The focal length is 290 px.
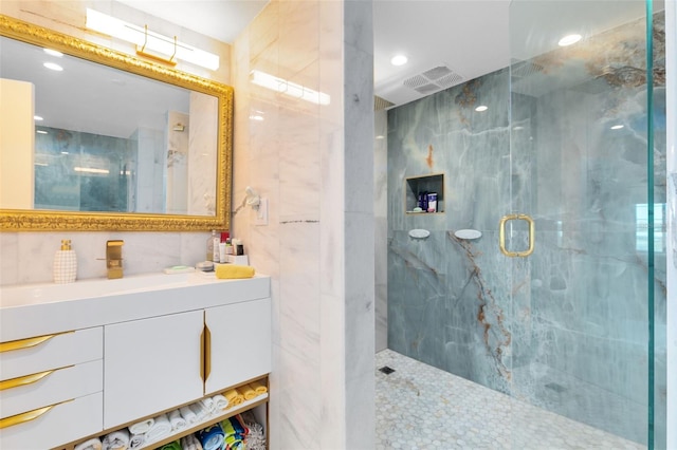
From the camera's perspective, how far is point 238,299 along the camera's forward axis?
4.41 ft

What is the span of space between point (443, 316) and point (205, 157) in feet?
7.11

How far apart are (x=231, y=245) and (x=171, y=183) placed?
0.47 meters

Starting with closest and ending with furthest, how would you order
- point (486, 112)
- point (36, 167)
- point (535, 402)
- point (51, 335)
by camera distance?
point (51, 335)
point (36, 167)
point (535, 402)
point (486, 112)

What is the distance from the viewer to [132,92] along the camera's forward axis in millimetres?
1530

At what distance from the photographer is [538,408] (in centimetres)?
153

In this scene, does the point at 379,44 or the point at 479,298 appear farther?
the point at 479,298

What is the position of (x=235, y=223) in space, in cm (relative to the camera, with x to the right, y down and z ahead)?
(-64, -1, 183)

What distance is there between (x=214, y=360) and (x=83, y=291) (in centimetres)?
67

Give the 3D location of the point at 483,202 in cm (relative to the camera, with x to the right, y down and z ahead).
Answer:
(110, -17, 224)

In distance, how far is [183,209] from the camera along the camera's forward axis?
5.53 ft

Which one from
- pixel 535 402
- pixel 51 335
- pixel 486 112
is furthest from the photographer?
pixel 486 112

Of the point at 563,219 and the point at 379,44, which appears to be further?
the point at 379,44

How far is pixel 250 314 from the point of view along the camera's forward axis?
138 cm

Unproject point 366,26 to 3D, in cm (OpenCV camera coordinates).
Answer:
(11, -76, 114)

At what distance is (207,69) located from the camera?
179 centimetres

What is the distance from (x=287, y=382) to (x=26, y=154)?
151cm

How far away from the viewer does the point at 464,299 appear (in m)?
2.34

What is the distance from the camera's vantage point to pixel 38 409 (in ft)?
3.04

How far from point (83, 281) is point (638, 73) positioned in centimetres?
235

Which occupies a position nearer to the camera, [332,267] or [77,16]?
[332,267]

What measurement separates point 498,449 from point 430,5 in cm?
234

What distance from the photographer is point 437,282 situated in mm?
2521
